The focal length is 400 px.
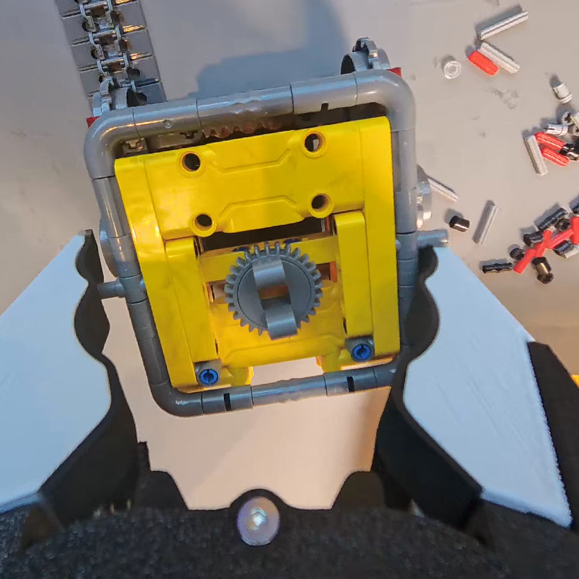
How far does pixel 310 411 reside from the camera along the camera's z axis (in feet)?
0.916

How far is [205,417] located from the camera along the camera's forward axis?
0.274 metres

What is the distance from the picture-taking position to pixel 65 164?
0.663 ft

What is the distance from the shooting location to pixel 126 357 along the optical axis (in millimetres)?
250

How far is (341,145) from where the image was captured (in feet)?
0.338

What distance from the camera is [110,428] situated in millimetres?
67

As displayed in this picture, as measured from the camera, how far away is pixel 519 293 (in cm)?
25.8

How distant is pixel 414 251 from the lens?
12.0cm

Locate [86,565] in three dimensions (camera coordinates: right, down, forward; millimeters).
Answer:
(-25, 33, 48)

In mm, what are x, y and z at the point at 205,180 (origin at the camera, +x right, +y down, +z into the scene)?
(-23, -30, 102)

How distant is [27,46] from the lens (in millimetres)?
179
